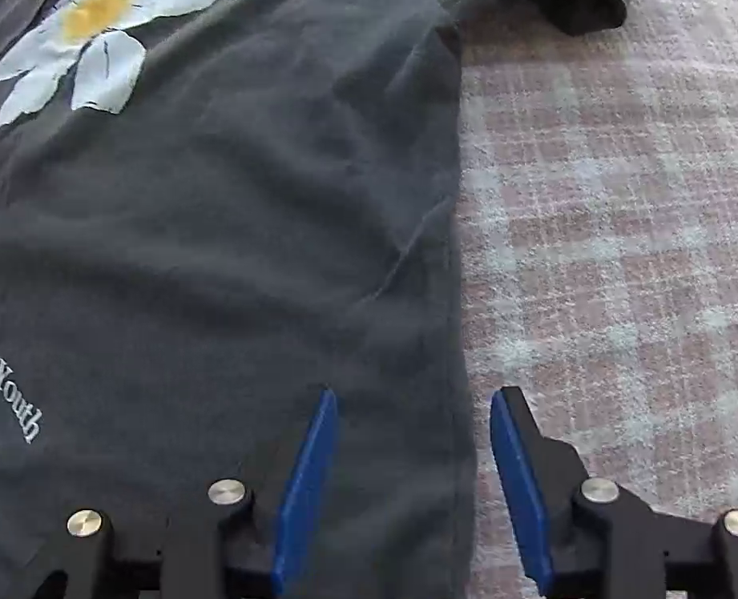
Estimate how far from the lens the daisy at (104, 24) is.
About 20.0 centimetres from the camera.
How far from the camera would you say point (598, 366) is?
14.0 centimetres from the camera.
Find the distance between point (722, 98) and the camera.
It's about 16.5 centimetres away.
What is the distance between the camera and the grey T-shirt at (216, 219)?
Close to 16.1 centimetres.
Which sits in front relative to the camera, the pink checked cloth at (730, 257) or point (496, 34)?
Pretty sure it's the pink checked cloth at (730, 257).
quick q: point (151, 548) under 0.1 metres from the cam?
Yes
